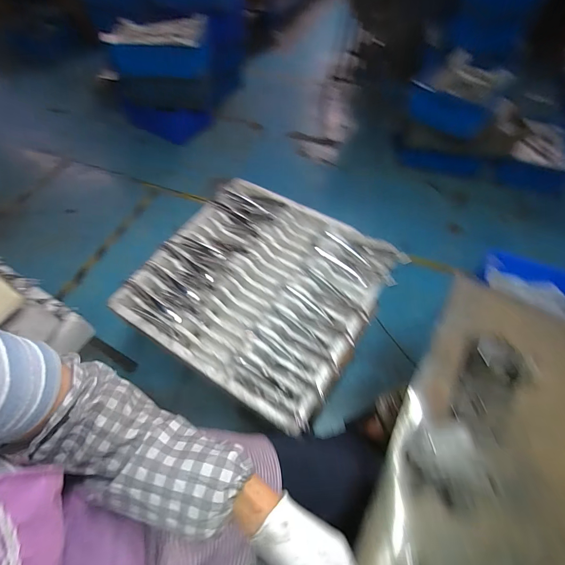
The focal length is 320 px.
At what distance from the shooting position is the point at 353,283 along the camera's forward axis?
851mm

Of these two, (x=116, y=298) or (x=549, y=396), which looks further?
(x=116, y=298)

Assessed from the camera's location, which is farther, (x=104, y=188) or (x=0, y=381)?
(x=104, y=188)

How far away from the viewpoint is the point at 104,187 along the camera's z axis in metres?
1.99

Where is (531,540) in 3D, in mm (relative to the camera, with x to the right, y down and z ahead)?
(271, 281, 346)

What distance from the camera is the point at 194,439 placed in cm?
31.8

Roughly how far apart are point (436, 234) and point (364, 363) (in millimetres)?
1192

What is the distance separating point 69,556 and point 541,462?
53.3 cm

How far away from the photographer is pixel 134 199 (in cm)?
191.7

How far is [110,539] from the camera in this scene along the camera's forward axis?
335mm

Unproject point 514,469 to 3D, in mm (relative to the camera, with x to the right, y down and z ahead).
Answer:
(277, 223, 379)

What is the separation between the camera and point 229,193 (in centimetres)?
98.4

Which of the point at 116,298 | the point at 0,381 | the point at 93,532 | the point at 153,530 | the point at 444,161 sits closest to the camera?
the point at 0,381

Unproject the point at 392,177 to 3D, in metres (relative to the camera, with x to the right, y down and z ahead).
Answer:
(0.714, -0.683, 2.062)

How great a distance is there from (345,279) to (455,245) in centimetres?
141.2

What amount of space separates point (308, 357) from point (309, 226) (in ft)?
1.35

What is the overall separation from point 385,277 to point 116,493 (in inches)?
27.31

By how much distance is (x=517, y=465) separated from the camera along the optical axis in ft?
1.25

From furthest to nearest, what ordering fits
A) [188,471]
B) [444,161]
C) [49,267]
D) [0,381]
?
[444,161]
[49,267]
[188,471]
[0,381]

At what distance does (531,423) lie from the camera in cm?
40.4

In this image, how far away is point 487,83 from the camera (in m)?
1.73

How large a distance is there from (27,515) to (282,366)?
527mm

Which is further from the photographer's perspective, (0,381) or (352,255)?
(352,255)
